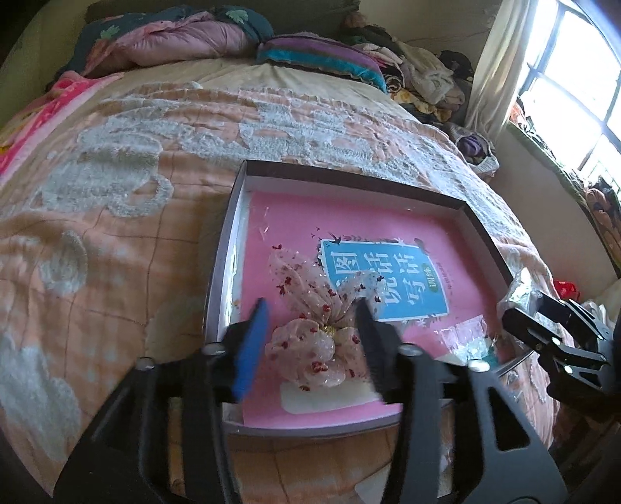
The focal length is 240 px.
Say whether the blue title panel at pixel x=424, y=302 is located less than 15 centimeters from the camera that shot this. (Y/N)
N
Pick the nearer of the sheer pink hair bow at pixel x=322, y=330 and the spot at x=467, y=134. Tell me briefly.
Pretty sure it's the sheer pink hair bow at pixel x=322, y=330.
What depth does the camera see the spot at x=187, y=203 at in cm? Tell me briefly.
About 21 centimeters from the camera.
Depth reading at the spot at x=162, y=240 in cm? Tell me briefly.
Somewhere near 17 centimeters.
